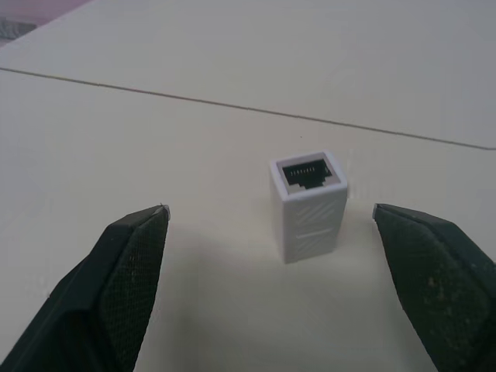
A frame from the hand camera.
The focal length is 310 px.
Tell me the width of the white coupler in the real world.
Measured across, the white coupler comes to 0.021 m.

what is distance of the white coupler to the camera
In camera coordinates, the white coupler has a depth of 0.092 m.

